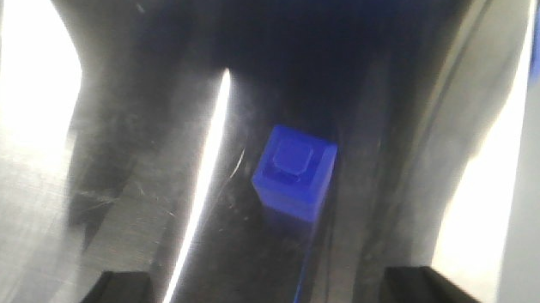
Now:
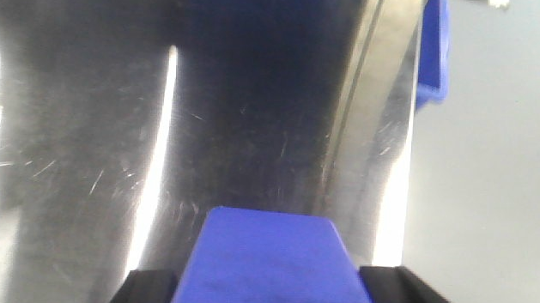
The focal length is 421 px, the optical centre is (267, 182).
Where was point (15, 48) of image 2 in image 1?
[123, 79]
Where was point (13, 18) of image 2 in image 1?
[119, 47]
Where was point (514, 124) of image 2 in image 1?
out of view
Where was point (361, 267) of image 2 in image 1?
on the gripper
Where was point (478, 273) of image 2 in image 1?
out of view
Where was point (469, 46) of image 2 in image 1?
out of view
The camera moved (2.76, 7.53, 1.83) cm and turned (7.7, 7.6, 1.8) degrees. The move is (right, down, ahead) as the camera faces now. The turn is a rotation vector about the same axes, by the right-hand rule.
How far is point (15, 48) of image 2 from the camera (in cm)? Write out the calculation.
Match in image 1: (123, 79)
Lens distortion: small
Corrected for the turn = (123, 79) rotated by (-7.7, -7.6, -1.8) degrees = (59, 139)
Parallax in y = 139 - 48 = 91 px
Pixels from centre = 139 - 182 = -43 px
Depth = (focal length × move down - pixels from centre × move ahead) / parallax = (421 × 7.53 - (-43) × 1.83) / 91 = (3170.13 - (-78.69)) / 91 = 3248.82 / 91 = 35.7 cm
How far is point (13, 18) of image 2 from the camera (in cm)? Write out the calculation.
Match in image 1: (119, 47)
Lens distortion: small
Corrected for the turn = (119, 47) rotated by (-7.7, -7.6, -1.8) degrees = (56, 107)
Parallax in y = 107 - 18 = 89 px
Pixels from centre = 107 - 182 = -75 px
Depth = (focal length × move down - pixels from centre × move ahead) / parallax = (421 × 7.53 - (-75) × 1.83) / 89 = (3170.13 - (-137.25)) / 89 = 3307.38 / 89 = 37.2 cm
